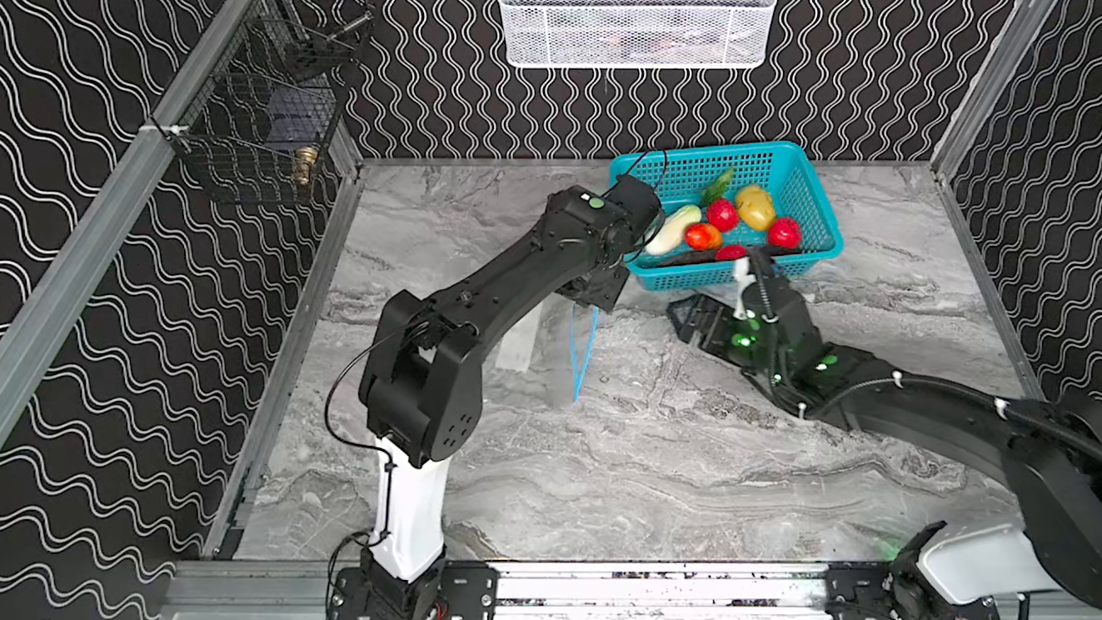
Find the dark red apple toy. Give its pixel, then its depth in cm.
(723, 216), 107.8 cm
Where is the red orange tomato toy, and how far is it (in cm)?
(700, 236), 104.5 cm
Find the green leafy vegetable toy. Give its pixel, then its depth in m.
(715, 192), 1.116 m
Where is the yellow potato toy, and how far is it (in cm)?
(754, 207), 110.3 cm
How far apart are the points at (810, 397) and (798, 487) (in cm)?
27.6
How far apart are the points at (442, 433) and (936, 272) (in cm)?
88.3
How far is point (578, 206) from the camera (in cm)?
65.0
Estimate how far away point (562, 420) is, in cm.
90.6
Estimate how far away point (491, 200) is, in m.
1.170
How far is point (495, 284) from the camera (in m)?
0.554
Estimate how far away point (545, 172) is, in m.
1.218
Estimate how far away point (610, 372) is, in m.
0.954
